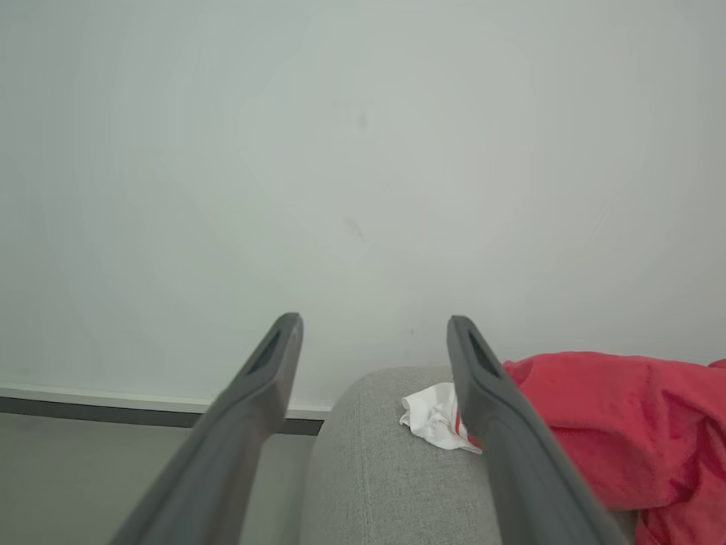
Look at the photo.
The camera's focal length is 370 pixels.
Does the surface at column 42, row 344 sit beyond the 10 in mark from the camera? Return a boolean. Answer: True
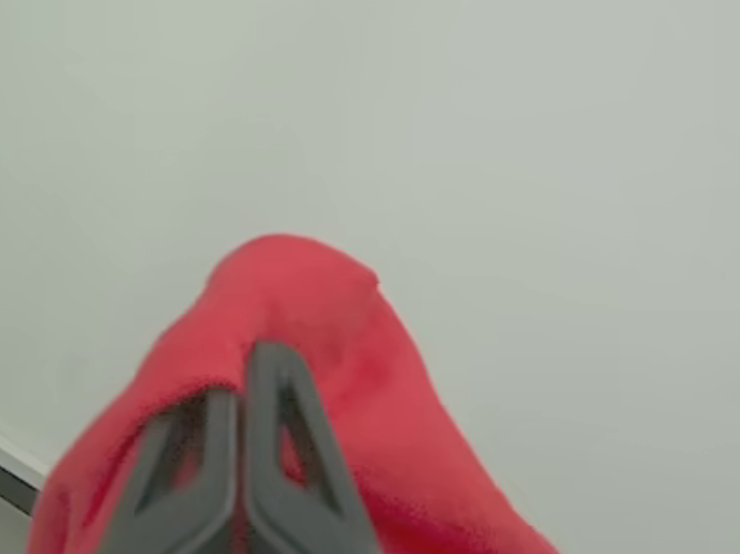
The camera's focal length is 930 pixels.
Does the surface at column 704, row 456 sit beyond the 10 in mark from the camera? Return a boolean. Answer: True
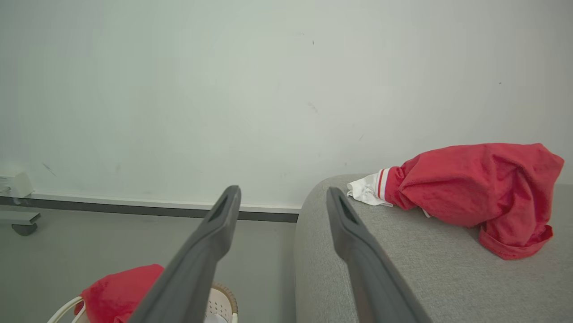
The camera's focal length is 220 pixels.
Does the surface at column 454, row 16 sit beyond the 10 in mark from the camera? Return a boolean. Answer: True
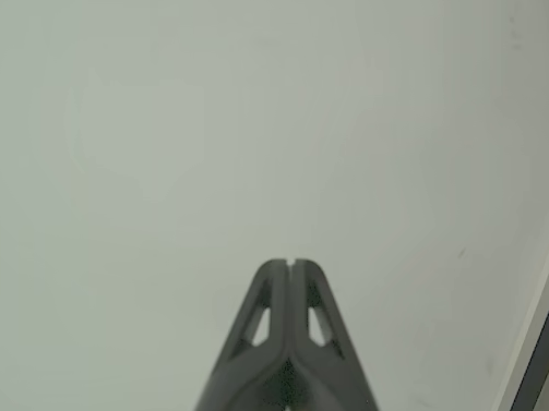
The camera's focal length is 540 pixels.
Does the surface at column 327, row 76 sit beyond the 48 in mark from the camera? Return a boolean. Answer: False
